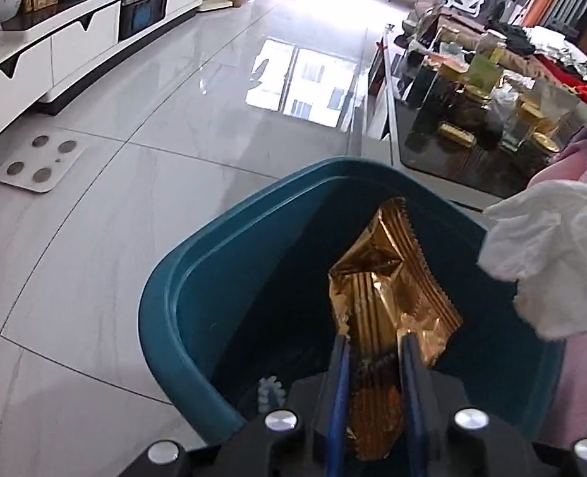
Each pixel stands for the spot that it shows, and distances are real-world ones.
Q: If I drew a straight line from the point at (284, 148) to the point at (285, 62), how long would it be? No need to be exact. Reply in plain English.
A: A string stretched from the point at (284, 148) to the point at (285, 62) would measure 31 inches.
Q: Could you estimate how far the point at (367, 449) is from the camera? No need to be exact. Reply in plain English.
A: The point at (367, 449) is at a depth of 4 inches.
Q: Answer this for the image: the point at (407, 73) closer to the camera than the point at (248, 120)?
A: yes
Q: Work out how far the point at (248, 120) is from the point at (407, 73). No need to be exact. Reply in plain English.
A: The distance separating the point at (248, 120) and the point at (407, 73) is roughly 24 inches.
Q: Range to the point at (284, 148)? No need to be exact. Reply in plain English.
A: Relative to the camera, the point at (284, 148) sits at a depth of 53 inches.
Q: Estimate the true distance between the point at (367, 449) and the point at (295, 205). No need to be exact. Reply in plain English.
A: The straight-line distance between the point at (367, 449) and the point at (295, 205) is 6 inches.
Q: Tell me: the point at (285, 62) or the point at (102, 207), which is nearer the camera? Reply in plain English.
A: Of the point at (285, 62) and the point at (102, 207), nearest the camera position is the point at (102, 207).
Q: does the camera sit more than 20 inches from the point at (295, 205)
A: no
